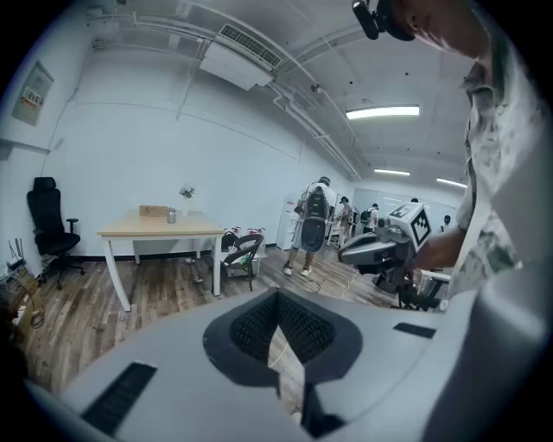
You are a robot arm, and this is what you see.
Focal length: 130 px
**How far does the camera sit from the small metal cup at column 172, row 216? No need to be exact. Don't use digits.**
One hundred two centimetres

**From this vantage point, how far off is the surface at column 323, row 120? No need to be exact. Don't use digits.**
Two hundred fifty-four centimetres

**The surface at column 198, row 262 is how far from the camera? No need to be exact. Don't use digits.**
One hundred eighty-eight centimetres

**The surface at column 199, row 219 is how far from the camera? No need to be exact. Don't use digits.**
One hundred thirty-two centimetres

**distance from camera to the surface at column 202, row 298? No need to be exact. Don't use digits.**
One hundred twenty-one centimetres

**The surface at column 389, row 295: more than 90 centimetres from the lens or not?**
Yes

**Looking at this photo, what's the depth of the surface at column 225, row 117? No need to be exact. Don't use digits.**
One hundred seventy-three centimetres

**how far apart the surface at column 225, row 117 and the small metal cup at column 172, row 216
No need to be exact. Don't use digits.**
One hundred eighty-three centimetres

